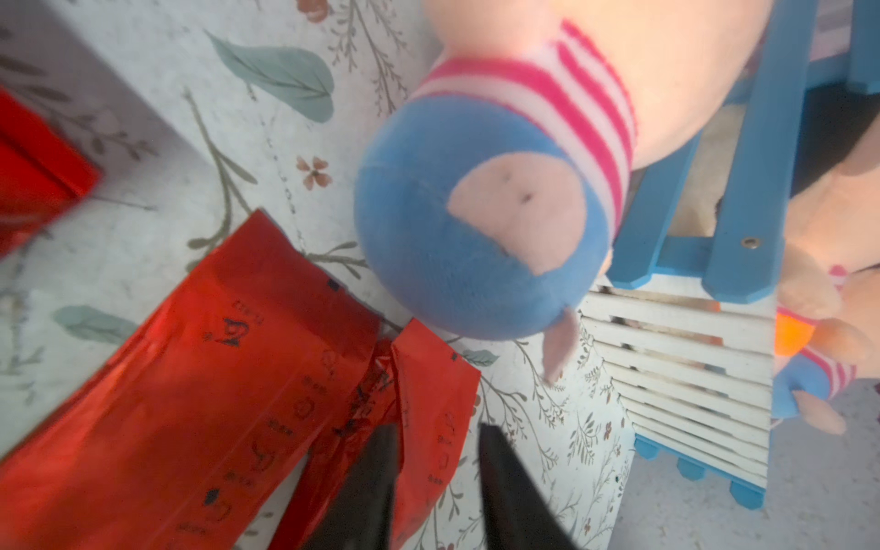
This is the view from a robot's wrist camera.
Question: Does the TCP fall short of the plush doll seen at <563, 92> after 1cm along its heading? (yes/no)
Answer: yes

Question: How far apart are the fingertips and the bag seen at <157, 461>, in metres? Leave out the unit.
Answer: 0.070

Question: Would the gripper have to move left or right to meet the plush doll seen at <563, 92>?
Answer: right

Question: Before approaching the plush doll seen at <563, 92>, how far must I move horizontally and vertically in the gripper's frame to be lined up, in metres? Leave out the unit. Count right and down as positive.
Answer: (0.030, -0.090)

